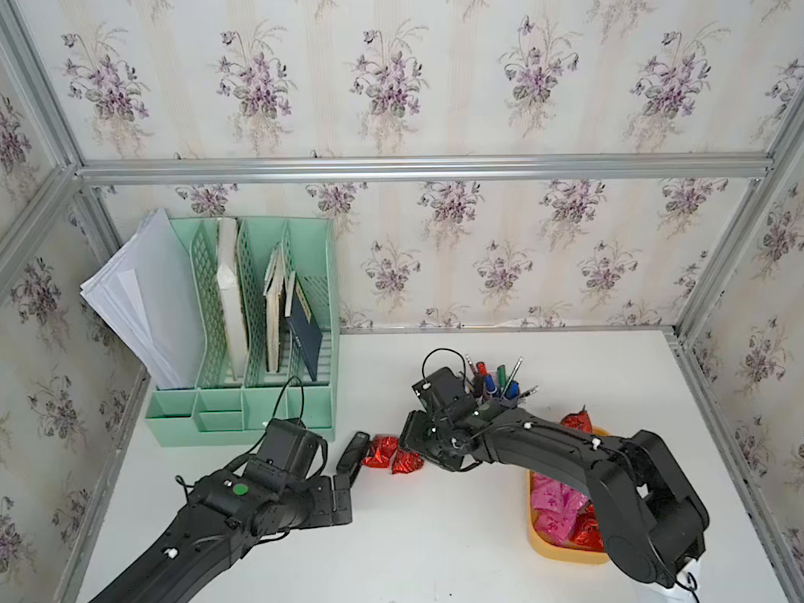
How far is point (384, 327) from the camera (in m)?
1.27
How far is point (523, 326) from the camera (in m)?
1.27
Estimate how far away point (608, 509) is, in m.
0.54
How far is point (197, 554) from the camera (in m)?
0.51
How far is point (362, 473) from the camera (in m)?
1.00
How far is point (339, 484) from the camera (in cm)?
75.6
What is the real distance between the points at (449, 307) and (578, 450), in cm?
69.7
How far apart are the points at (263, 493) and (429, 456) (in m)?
0.36
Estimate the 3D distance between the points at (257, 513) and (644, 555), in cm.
37.9
